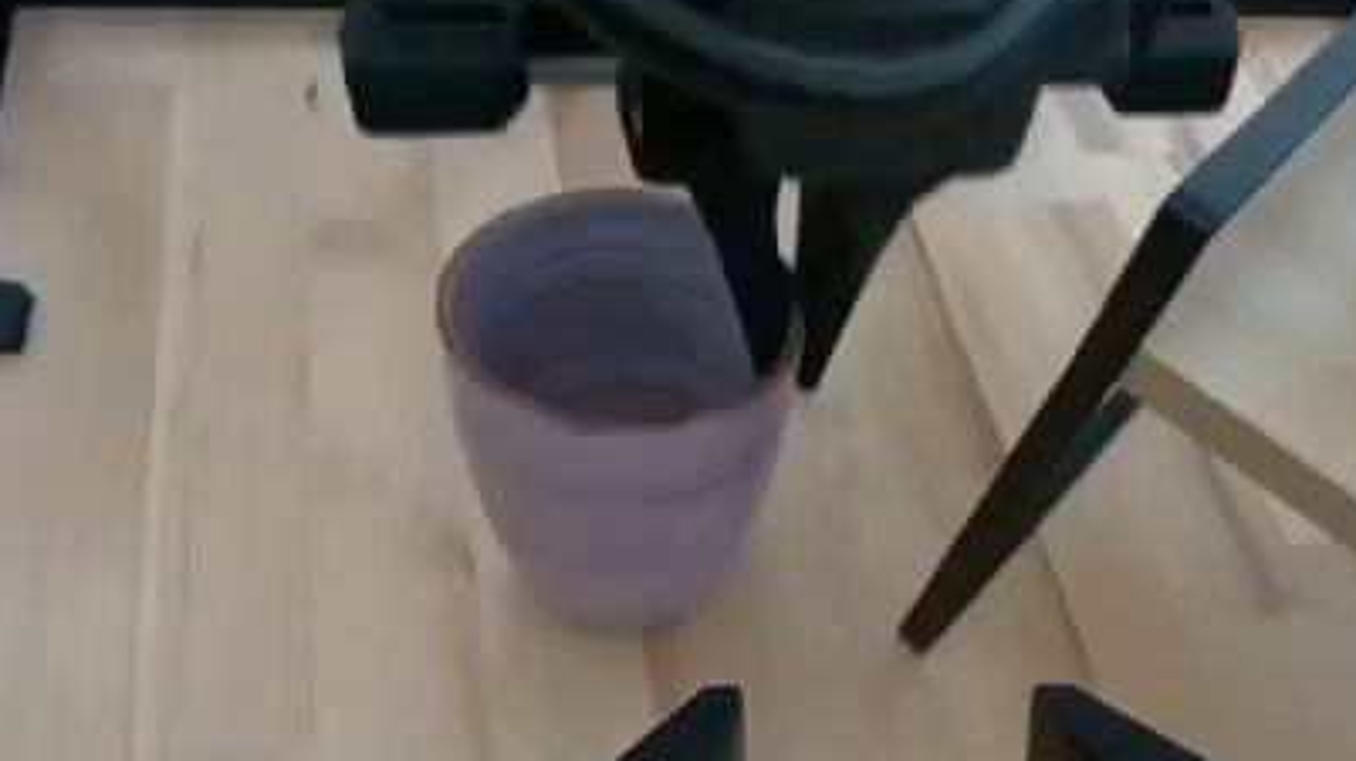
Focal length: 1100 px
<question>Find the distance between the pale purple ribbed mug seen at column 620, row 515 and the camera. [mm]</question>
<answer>275 millimetres</answer>
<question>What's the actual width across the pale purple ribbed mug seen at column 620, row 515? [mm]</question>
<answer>79 millimetres</answer>
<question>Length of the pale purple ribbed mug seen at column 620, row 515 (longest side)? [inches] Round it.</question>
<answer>5 inches</answer>
